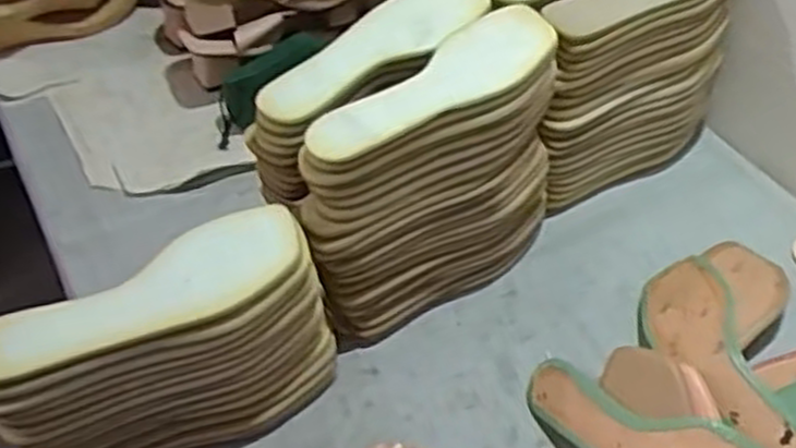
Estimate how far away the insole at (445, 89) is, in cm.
71.2
